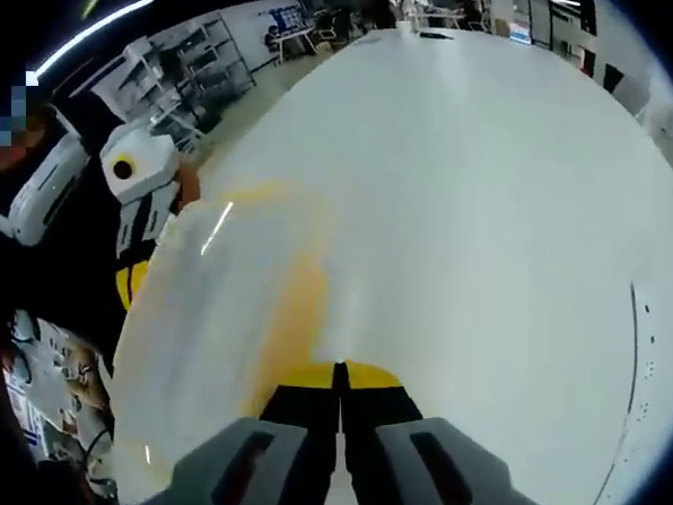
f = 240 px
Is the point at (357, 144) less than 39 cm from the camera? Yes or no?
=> Yes.
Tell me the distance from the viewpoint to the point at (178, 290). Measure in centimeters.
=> Around 24.7 cm.
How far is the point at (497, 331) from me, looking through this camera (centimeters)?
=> Around 13.2 cm.
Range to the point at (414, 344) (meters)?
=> Around 0.147 m.
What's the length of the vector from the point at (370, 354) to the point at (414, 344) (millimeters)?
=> Around 31 mm.
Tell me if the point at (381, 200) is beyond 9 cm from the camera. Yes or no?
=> Yes.
